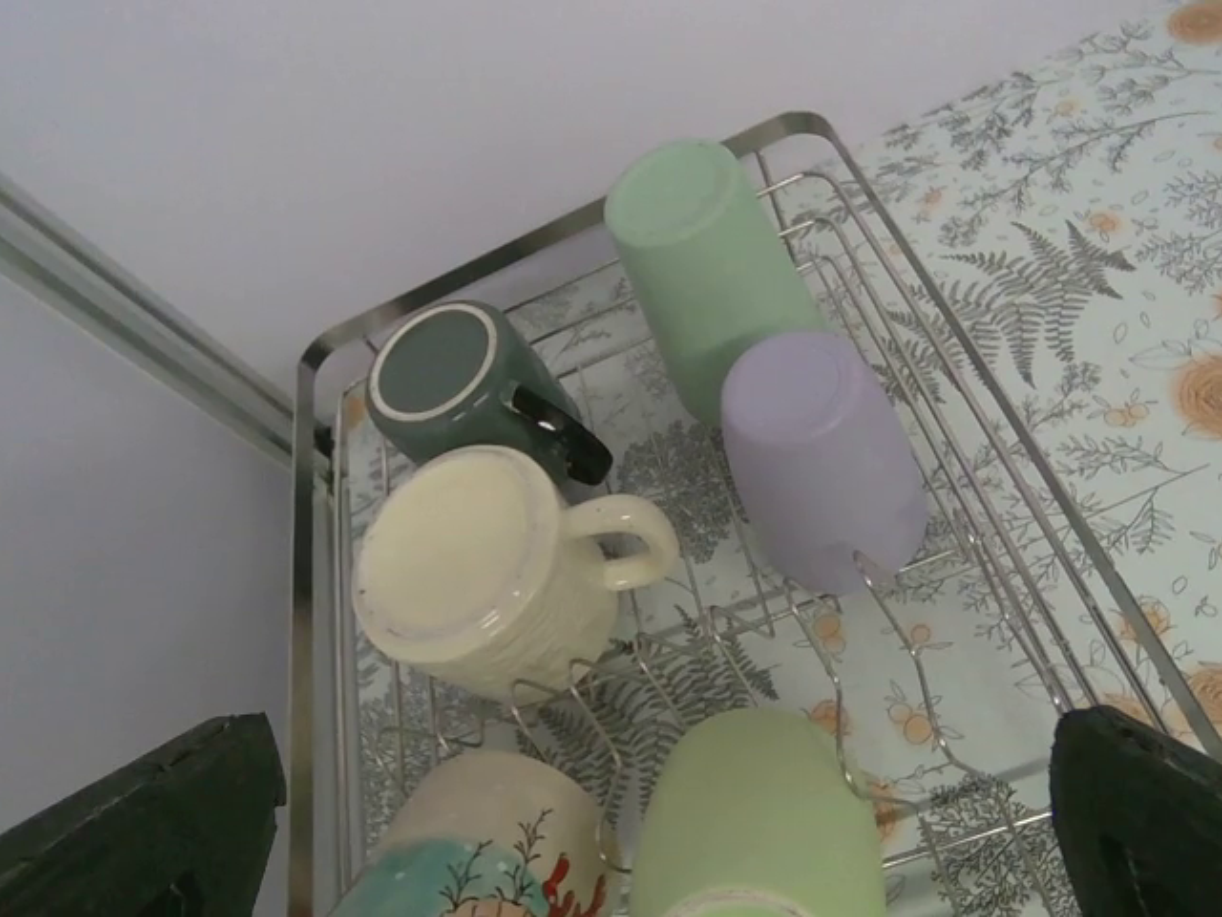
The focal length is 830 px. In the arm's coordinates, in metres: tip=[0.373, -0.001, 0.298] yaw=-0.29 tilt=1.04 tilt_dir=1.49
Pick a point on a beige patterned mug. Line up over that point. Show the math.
Beige patterned mug: pixel (489, 841)
Spot straight below the gripper: (866, 889)
Gap right in the image: about -0.121 m
Gap up in the image: about 0.018 m
Image right, in the arm's axes = (cos(yaw), sin(yaw)) = (cos(-0.29), sin(-0.29)) = (0.958, -0.286)
Image up, in the arm's axes = (-sin(yaw), cos(yaw)) = (0.286, 0.958)
Move = gap right * image right + gap up * image up = -0.121 * (0.958, -0.286) + 0.018 * (0.286, 0.958) = (-0.111, 0.052) m
New position = tip + move = (0.373, -0.001) + (-0.111, 0.052) = (0.262, 0.051) m
Length of the move = sqrt((-0.111)^2 + 0.052^2) = 0.123 m
Lined up to begin with (within 0.02 m)? 0.123 >= 0.02, so no
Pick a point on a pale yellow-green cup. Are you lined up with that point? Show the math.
Pale yellow-green cup: pixel (757, 822)
Spot straight below the gripper: (866, 889)
Gap right in the image: about -0.026 m
Gap up in the image: about 0.017 m
Image right, in the arm's axes = (cos(yaw), sin(yaw)) = (cos(-0.29), sin(-0.29)) = (0.958, -0.286)
Image up, in the arm's axes = (-sin(yaw), cos(yaw)) = (0.286, 0.958)
Move = gap right * image right + gap up * image up = -0.026 * (0.958, -0.286) + 0.017 * (0.286, 0.958) = (-0.020, 0.024) m
New position = tip + move = (0.373, -0.001) + (-0.020, 0.024) = (0.353, 0.023) m
Length of the move = sqrt((-0.020)^2 + 0.024^2) = 0.031 m
Lined up (within 0.02 m)? 0.031 >= 0.02, so no
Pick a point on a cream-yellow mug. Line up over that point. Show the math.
Cream-yellow mug: pixel (470, 574)
Spot straight below the gripper: (866, 889)
Gap right in the image: about -0.143 m
Gap up in the image: about 0.120 m
Image right, in the arm's axes = (cos(yaw), sin(yaw)) = (cos(-0.29), sin(-0.29)) = (0.958, -0.286)
Image up, in the arm's axes = (-sin(yaw), cos(yaw)) = (0.286, 0.958)
Move = gap right * image right + gap up * image up = -0.143 * (0.958, -0.286) + 0.120 * (0.286, 0.958) = (-0.103, 0.156) m
New position = tip + move = (0.373, -0.001) + (-0.103, 0.156) = (0.270, 0.155) m
Length of the move = sqrt((-0.103)^2 + 0.156^2) = 0.187 m
Lined up to begin with (within 0.02 m)? 0.187 >= 0.02, so no
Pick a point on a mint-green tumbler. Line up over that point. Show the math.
Mint-green tumbler: pixel (699, 249)
Spot straight below the gripper: (866, 889)
Gap right in the image: about -0.030 m
Gap up in the image: about 0.231 m
Image right, in the arm's axes = (cos(yaw), sin(yaw)) = (cos(-0.29), sin(-0.29)) = (0.958, -0.286)
Image up, in the arm's axes = (-sin(yaw), cos(yaw)) = (0.286, 0.958)
Move = gap right * image right + gap up * image up = -0.030 * (0.958, -0.286) + 0.231 * (0.286, 0.958) = (0.037, 0.230) m
New position = tip + move = (0.373, -0.001) + (0.037, 0.230) = (0.410, 0.229) m
Length of the move = sqrt(0.037^2 + 0.230^2) = 0.233 m
Lined up to begin with (within 0.02 m)? 0.233 >= 0.02, so no
